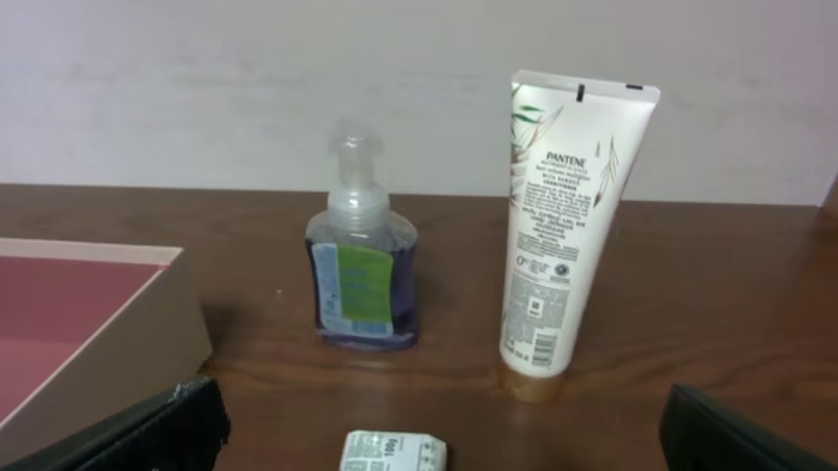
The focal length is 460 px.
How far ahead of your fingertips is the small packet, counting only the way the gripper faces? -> 0.098m
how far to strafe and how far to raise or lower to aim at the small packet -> 0.022m left, 0.133m down
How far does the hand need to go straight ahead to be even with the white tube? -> 0.163m
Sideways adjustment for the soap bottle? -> 0.051m left
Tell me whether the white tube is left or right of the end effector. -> right
